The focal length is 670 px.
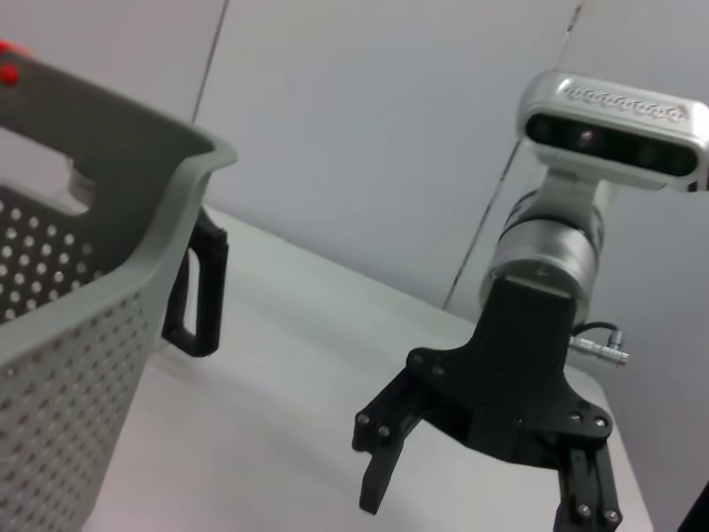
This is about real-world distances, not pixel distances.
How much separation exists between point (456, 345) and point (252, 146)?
352 millimetres

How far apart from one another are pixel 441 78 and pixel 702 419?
51.3cm

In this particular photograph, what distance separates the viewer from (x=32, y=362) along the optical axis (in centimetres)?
18.2

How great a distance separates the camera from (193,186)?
22.9cm

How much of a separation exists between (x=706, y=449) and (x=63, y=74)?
826 millimetres

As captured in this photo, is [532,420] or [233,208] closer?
[532,420]

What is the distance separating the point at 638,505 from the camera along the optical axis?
0.55 meters

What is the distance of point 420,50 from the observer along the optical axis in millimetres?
777

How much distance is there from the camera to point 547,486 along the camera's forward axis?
1.705 feet

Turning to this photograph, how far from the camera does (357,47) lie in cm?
78.8

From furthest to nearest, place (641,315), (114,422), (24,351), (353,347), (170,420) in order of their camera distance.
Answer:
(641,315), (353,347), (170,420), (114,422), (24,351)

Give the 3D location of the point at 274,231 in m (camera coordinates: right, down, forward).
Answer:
(-0.094, -0.051, 0.866)

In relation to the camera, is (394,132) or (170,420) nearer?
(170,420)

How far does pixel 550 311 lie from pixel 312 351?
0.29 meters

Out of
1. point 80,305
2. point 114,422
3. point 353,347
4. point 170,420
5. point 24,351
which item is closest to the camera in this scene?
point 24,351

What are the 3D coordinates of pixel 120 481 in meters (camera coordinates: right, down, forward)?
(-0.119, 0.111, 0.357)

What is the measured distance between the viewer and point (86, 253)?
322mm

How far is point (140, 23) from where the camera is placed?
0.81 meters

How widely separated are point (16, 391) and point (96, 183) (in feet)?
0.51

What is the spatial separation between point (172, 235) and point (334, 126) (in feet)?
2.00

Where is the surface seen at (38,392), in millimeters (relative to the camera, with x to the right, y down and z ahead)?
(-88, 35, 194)

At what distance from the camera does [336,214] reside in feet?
2.77

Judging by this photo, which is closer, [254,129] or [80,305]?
[80,305]
